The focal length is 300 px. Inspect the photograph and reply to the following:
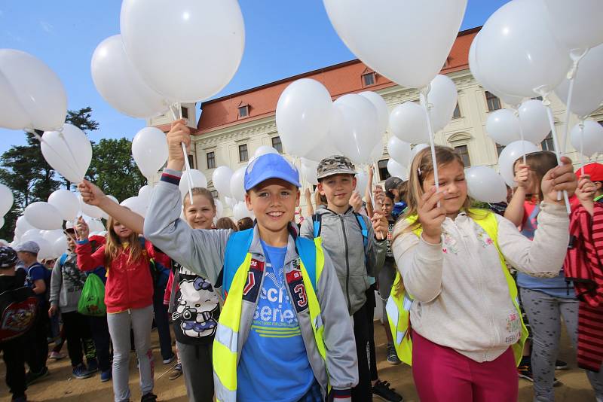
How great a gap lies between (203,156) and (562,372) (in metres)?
24.6

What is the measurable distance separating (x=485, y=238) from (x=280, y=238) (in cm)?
103

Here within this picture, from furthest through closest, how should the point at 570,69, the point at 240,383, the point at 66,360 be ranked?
the point at 66,360, the point at 570,69, the point at 240,383

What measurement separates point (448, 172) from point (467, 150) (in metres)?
20.1

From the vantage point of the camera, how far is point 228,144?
24.0 meters

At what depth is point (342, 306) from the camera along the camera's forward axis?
144 cm

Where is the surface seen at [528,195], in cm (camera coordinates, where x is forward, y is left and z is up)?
(272, -202, 5)

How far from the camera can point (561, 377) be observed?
2945mm

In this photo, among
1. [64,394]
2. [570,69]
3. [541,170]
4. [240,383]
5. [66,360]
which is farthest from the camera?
[66,360]

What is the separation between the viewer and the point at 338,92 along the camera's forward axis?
21.9 m

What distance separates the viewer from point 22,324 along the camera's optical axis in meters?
3.42

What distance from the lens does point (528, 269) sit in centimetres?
142

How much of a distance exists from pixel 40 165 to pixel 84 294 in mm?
32077

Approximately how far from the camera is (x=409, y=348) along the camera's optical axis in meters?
1.72

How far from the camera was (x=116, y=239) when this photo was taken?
3.13 meters

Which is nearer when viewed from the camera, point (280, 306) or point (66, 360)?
point (280, 306)

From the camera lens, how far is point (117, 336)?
115 inches

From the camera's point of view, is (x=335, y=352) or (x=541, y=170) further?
(x=541, y=170)

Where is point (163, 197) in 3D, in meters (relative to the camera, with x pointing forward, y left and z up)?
(1.27, 0.58, 0.01)

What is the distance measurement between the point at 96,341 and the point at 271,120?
20121 millimetres

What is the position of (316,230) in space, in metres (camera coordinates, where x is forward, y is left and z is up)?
(2.51, -0.13, -0.25)

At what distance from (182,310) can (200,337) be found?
9.8 inches

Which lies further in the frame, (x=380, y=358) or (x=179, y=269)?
(x=380, y=358)
